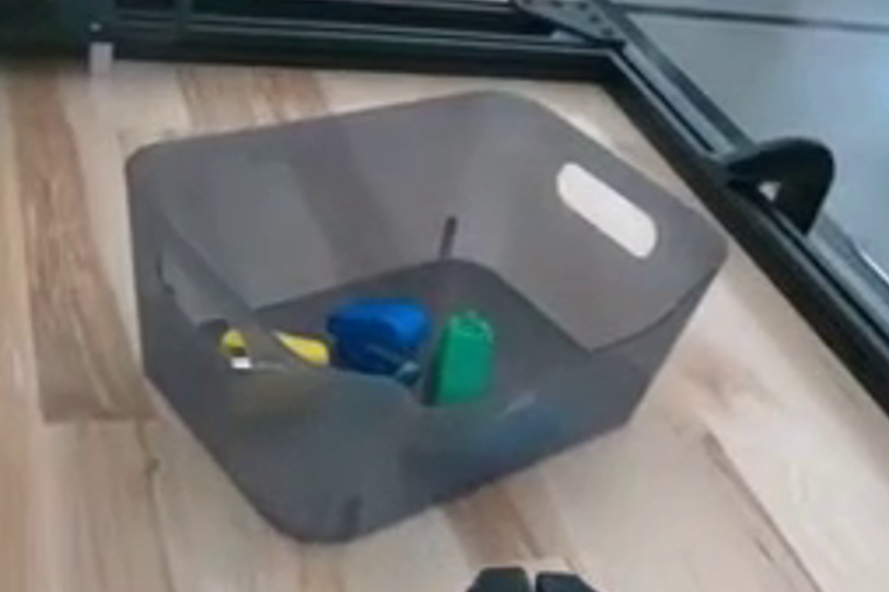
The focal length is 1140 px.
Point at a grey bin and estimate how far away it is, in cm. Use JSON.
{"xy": [418, 201], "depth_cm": 50.2}
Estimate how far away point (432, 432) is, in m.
0.366
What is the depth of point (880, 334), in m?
0.531
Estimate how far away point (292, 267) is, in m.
0.474
